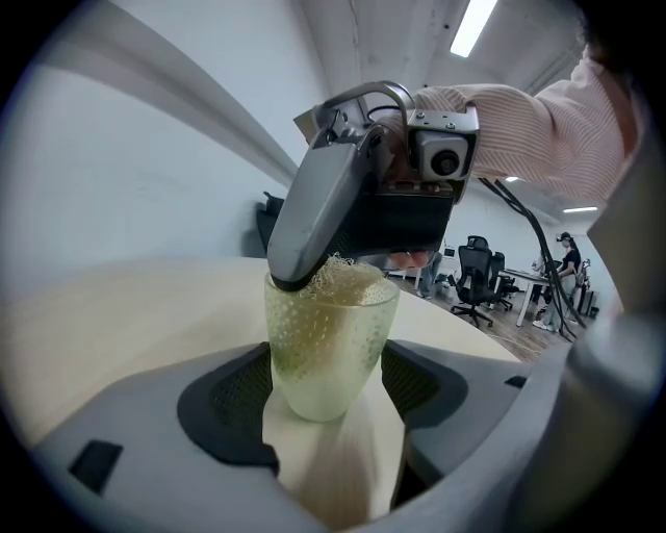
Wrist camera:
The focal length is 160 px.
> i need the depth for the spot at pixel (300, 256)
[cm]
~7.5 cm.
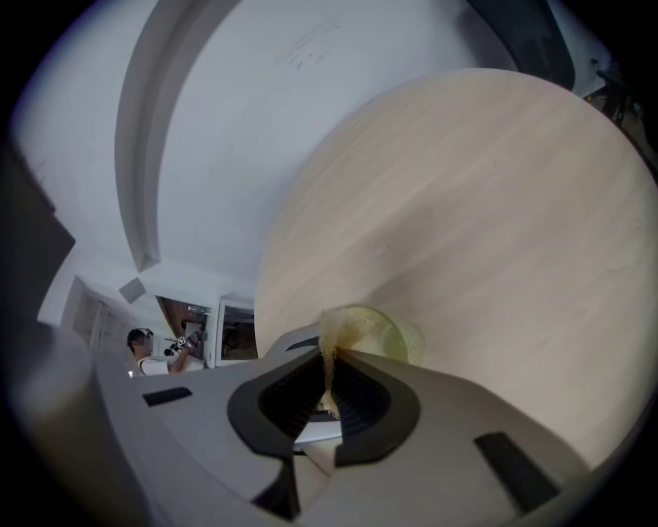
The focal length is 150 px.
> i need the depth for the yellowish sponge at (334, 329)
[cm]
~10.4 cm.
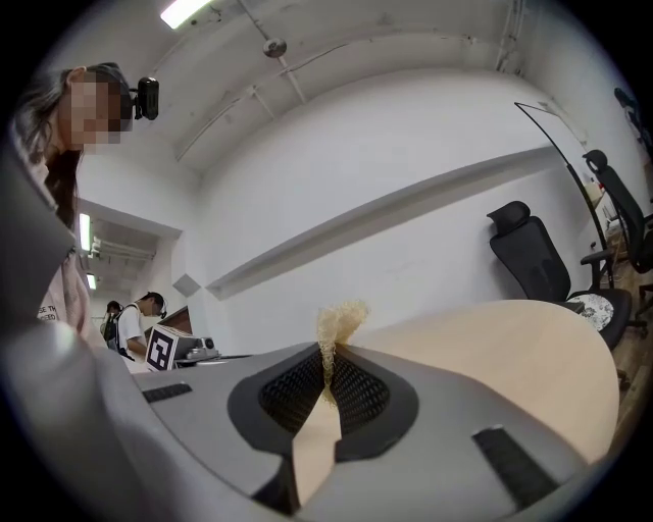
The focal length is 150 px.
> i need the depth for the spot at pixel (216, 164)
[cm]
~151.8 cm.
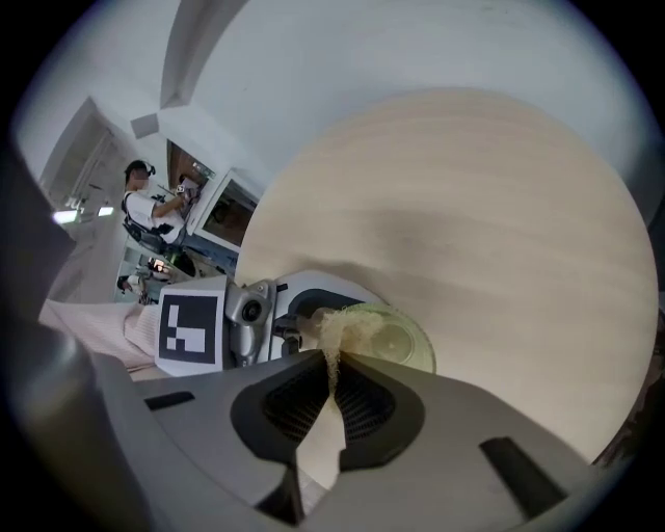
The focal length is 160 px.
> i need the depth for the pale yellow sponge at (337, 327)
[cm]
~10.7 cm.
